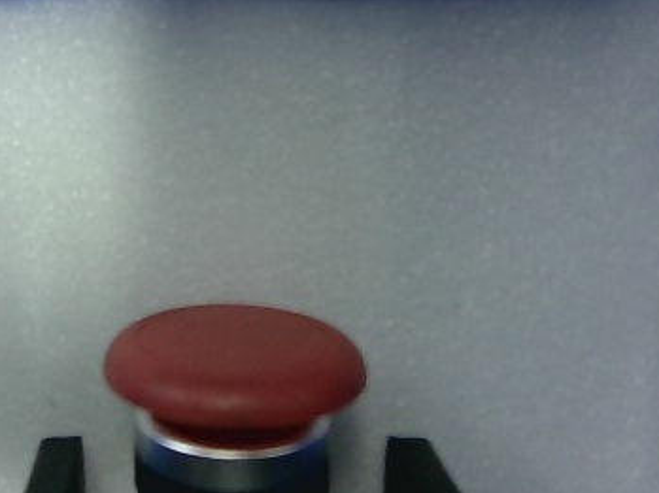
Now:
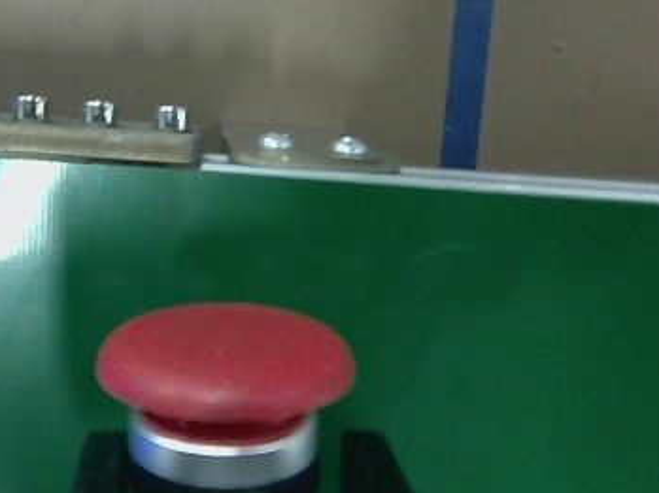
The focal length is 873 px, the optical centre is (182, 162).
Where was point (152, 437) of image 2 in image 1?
moved
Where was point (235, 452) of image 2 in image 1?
moved
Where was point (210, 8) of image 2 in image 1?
out of view
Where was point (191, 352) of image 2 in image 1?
moved
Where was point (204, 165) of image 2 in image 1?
out of view
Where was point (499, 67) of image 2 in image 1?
out of view
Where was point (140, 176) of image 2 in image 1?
out of view
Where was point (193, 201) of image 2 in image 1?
out of view
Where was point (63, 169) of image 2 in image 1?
out of view
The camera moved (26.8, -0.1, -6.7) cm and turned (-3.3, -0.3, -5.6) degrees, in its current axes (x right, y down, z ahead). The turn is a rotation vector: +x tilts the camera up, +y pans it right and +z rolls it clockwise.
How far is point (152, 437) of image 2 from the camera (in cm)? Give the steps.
Match in image 1: it moved, so can't triangulate
Depth by eye ≈ 13.7 cm
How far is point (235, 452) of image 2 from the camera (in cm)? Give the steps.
Match in image 1: it moved, so can't triangulate
Depth by eye ≈ 13.2 cm
